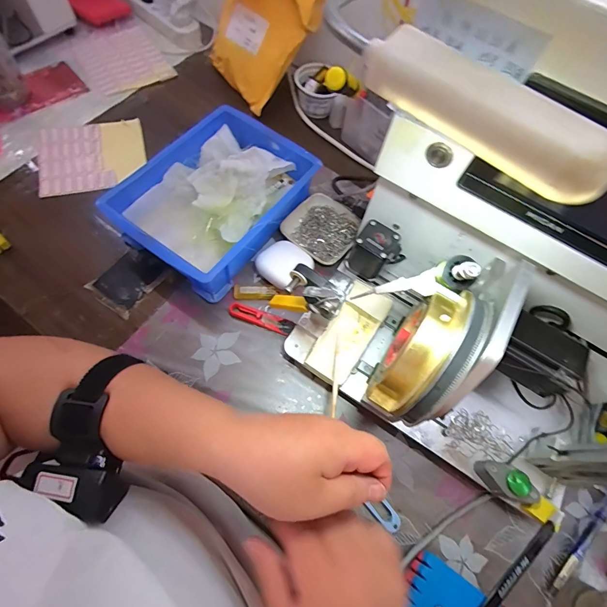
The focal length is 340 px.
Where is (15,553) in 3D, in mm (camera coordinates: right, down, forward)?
(-161, 140, 192)

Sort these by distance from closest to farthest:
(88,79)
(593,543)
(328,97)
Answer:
(593,543)
(328,97)
(88,79)

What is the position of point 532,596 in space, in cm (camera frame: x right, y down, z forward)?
(23.9, 30.5, 35.9)

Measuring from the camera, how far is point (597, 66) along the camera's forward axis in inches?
7.01

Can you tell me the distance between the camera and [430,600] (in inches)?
12.88

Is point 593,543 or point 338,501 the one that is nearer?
point 338,501

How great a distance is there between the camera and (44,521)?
0.216 meters

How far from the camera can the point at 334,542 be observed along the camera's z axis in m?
0.241

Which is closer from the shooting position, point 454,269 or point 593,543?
point 454,269

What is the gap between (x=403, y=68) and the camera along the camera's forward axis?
115mm

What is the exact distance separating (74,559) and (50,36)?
0.879 meters

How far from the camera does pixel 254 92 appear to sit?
606 millimetres

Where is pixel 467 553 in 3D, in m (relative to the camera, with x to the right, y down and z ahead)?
(0.175, 0.266, 0.366)

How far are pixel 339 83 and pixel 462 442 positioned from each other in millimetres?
452

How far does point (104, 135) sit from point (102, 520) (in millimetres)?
584

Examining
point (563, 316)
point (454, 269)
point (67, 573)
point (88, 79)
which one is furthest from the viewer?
point (88, 79)

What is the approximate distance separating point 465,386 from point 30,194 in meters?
0.624

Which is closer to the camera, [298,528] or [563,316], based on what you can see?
[298,528]

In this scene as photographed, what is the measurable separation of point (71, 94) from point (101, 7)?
24.5cm

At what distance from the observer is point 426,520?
1.239ft

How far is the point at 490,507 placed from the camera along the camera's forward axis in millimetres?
385

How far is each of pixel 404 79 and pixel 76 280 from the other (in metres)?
0.484

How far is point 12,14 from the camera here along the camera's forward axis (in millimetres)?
645
